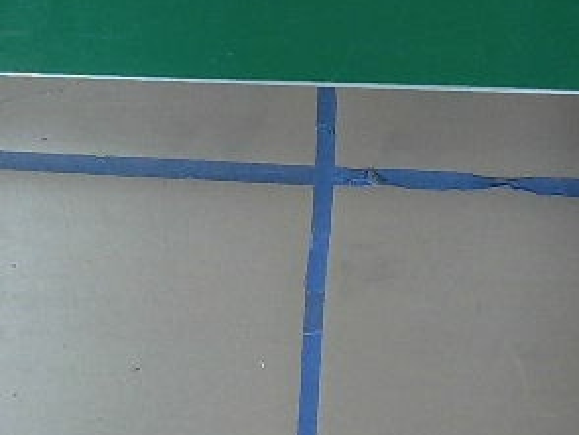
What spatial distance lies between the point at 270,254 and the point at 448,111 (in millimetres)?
117

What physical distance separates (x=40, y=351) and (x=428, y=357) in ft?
0.675

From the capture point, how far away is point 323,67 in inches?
15.44

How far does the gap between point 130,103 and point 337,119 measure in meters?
0.106

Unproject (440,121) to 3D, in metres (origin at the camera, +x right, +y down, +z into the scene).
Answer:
(0.077, -0.050, 0.472)

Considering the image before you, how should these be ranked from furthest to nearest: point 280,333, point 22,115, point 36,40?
point 280,333 > point 22,115 > point 36,40

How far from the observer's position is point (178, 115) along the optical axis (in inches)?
18.26

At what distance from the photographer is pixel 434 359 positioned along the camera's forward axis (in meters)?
0.496

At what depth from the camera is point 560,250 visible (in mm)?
489

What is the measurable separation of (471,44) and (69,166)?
0.686 feet

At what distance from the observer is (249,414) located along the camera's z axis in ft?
1.625

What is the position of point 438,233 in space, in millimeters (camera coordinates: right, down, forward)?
(77, 8, 483)

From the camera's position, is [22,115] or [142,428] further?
[142,428]

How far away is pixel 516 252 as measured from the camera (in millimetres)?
488

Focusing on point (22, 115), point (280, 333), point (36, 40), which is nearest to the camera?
point (36, 40)

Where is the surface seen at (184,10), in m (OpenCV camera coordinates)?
(-0.045, -0.089, 0.386)

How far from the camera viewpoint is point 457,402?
50.1 cm

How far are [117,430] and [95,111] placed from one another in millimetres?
172

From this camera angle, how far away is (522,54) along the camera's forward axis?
397mm

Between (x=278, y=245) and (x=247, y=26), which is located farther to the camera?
(x=278, y=245)

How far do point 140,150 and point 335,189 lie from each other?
103 millimetres

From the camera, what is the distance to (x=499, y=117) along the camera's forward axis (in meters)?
0.474
